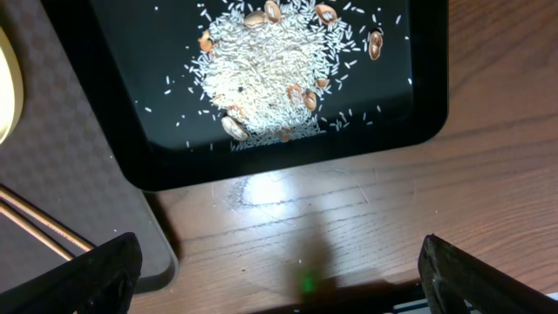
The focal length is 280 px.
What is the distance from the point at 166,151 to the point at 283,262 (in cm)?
18.3

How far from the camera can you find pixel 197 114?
0.26 metres

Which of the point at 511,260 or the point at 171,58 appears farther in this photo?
the point at 511,260

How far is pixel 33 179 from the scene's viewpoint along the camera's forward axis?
0.30 metres

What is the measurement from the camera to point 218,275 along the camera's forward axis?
0.34 meters

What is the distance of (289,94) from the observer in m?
0.25

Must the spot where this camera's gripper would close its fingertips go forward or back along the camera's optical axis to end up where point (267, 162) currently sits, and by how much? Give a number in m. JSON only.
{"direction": "forward", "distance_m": 0.166}

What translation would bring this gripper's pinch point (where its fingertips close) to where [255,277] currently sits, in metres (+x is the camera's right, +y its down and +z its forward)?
(-0.024, 0.114, 0.248)

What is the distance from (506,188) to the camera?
281mm

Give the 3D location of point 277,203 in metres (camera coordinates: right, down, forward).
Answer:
(0.002, 0.051, 0.298)

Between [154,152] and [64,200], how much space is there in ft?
0.42

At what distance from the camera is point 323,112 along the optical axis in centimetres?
25.4

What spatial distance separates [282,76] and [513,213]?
279mm

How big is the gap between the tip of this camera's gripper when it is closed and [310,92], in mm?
178

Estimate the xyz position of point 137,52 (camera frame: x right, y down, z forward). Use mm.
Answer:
(-119, -88, 241)

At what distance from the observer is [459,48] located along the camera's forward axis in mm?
230

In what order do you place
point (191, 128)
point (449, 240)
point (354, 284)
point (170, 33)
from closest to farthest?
point (170, 33), point (191, 128), point (449, 240), point (354, 284)

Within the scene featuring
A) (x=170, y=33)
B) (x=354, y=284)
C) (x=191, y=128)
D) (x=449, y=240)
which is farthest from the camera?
(x=354, y=284)

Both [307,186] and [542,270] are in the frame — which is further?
[542,270]

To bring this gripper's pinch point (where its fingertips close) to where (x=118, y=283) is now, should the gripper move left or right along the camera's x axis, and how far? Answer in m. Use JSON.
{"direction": "left", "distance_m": 0.047}

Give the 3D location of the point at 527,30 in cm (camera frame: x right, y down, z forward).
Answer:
(20.0, -10.0, 22.3)

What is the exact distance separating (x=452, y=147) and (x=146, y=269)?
0.36 meters

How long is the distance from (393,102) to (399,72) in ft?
0.08

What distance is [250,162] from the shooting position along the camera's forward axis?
0.27m

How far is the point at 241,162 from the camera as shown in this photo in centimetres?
26.8

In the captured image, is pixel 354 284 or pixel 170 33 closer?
pixel 170 33

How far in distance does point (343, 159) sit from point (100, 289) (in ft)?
0.76
